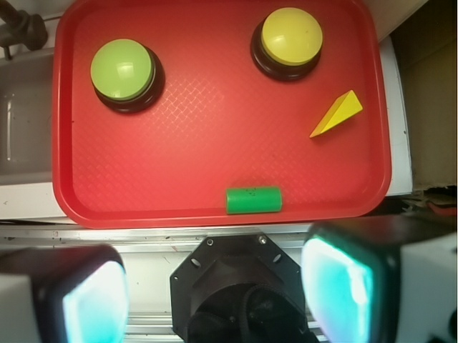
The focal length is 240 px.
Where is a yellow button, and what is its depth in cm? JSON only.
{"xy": [290, 40], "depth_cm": 26.4}
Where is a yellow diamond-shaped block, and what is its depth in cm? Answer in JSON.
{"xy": [336, 114], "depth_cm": 27.1}
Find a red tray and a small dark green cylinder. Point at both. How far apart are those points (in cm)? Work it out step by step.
Red tray: at (201, 143), depth ~ 28.9 cm
Small dark green cylinder: at (253, 199), depth ~ 26.3 cm
Offset in the image plane ~ 8.9 cm
Depth offset = 28.9 - 26.3 = 2.6 cm
Straight-line distance = sqrt(offset in the image plane**2 + depth offset**2) = sqrt(8.9**2 + 2.6**2) = 9.3 cm
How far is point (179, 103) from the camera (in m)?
0.290
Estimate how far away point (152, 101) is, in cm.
28.4
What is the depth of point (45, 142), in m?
0.287
